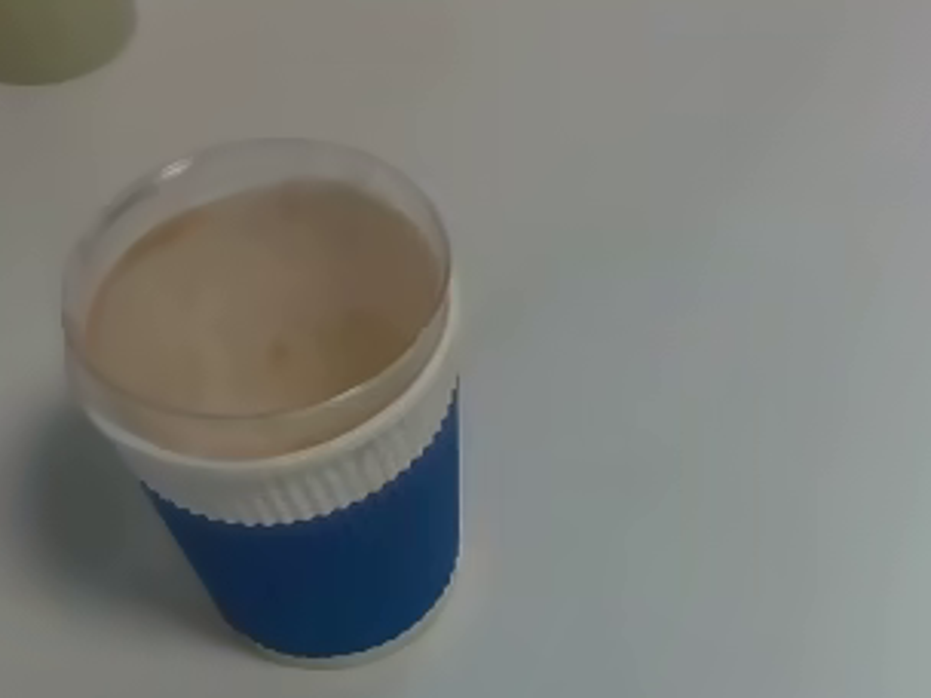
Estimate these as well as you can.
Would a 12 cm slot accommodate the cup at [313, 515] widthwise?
Yes.
